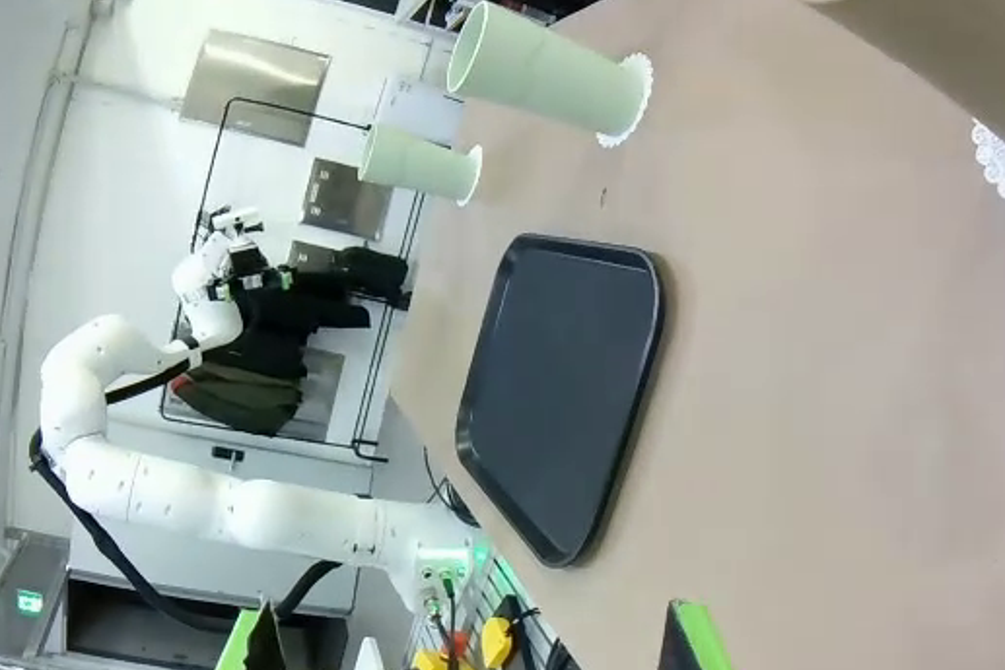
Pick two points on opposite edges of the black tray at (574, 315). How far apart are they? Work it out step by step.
Real span ≈ 26.5 cm
Opposite edges: (515, 529), (596, 243)
Span in pixels = √((596 − 515)² + (529 − 243)²) = 297 px
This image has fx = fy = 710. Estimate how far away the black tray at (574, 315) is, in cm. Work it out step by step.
Depth = focal length × real span ÷ span in pixels = 710 × 26.5 ÷ 297 = 63.4 cm
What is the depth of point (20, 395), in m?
3.972
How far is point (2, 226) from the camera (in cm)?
324.0
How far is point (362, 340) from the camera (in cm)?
445.1
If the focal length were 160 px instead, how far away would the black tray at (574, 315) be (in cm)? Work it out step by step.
Depth = focal length × real span ÷ span in pixels = 160 × 26.5 ÷ 297 = 14.3 cm
